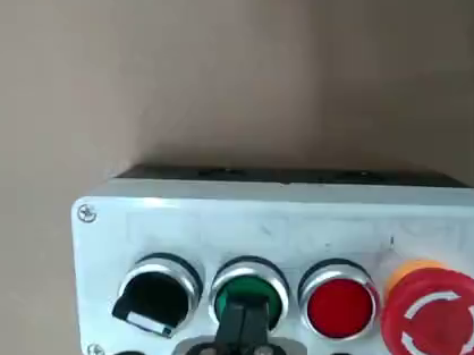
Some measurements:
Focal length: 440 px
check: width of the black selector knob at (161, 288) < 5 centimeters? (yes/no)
Yes.
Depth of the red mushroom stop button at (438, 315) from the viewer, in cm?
It's 14.9 centimeters away.
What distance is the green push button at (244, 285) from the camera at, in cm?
I'd say 15.9 centimeters.
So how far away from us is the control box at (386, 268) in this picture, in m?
Approximately 0.166 meters.
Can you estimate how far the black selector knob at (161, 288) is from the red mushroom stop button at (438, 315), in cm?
Estimated: 9.6 centimeters.
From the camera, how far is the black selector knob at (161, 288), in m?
About 0.157 meters from the camera.
